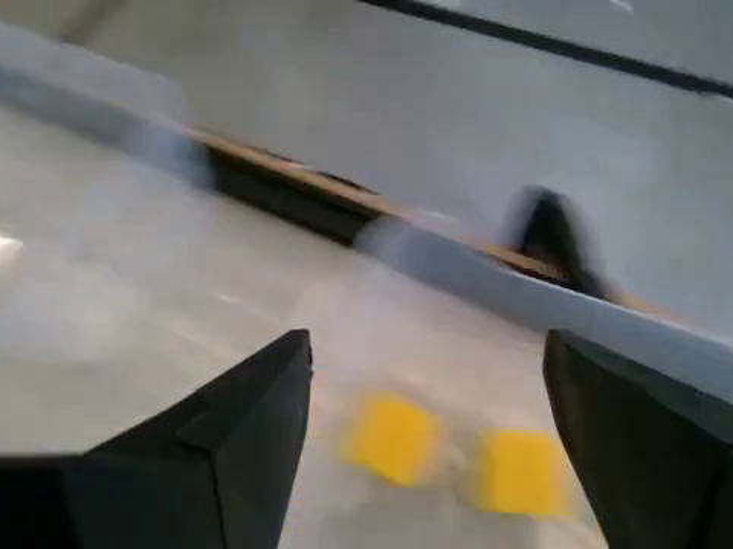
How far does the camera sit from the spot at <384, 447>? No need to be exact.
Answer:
8 inches
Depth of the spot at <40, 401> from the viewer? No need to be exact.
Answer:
10 inches
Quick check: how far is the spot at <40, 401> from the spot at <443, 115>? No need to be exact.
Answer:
52 inches
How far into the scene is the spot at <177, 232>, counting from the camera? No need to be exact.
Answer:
11 inches
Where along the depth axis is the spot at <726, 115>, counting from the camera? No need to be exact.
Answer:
52 inches
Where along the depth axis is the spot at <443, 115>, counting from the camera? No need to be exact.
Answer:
55 inches
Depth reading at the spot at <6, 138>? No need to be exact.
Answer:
13 inches
